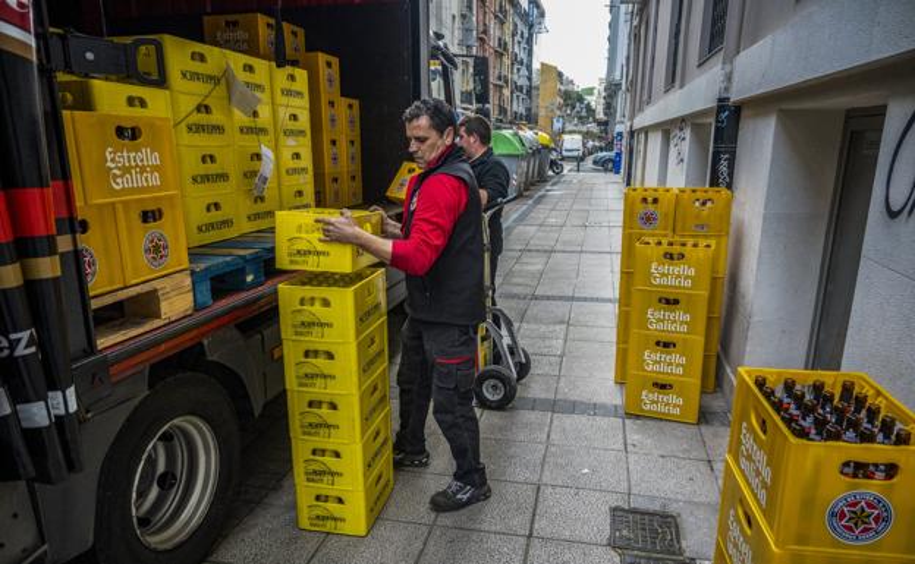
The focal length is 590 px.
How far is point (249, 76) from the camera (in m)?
3.49
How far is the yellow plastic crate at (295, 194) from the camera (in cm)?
405.9
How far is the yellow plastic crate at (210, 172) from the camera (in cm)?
309.6
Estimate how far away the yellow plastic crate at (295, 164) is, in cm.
399.6
